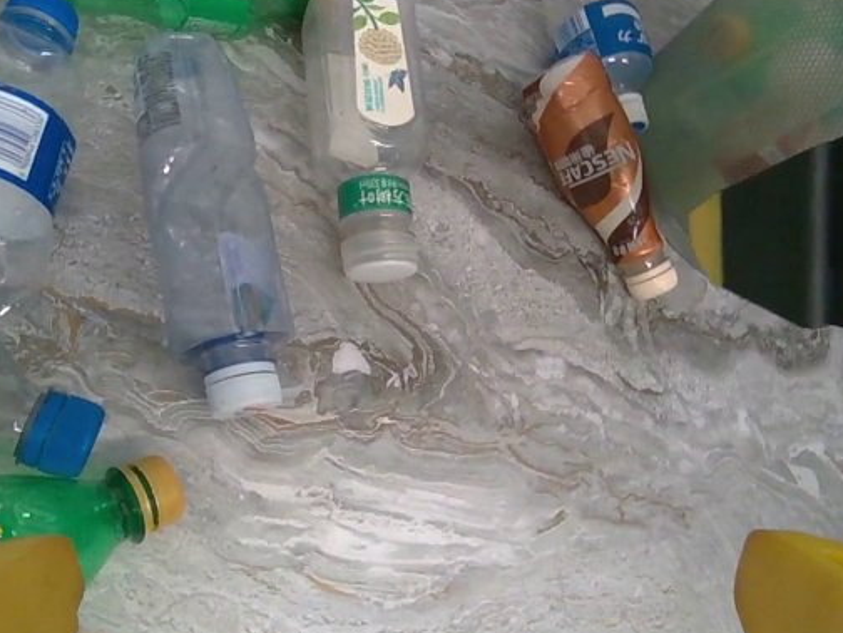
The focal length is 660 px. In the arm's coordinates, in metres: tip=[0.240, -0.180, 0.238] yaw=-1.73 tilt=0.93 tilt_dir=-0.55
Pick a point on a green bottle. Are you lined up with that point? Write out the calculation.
Green bottle: at (4, 516)
Going straight down, the gripper lands at: (168, 587)
Gap right in the picture ≈ -0.064 m
Gap up in the picture ≈ 0.020 m
Picture right, in the arm's axes = (cos(yaw), sin(yaw)) = (cos(-1.73), sin(-1.73)) = (-0.159, -0.987)
Picture up, in the arm's axes = (-sin(yaw), cos(yaw)) = (0.987, -0.159)
Move = gap right × picture right + gap up × picture up = -0.064 × (-0.159, -0.987) + 0.020 × (0.987, -0.159) = (0.030, 0.060) m
Target = tip + move = (0.240, -0.180) + (0.030, 0.060) = (0.270, -0.120) m
Distance to move = √(0.030² + 0.060²) = 0.067 m
Lined up (within 0.02 m)? 0.067 ≥ 0.02, so no
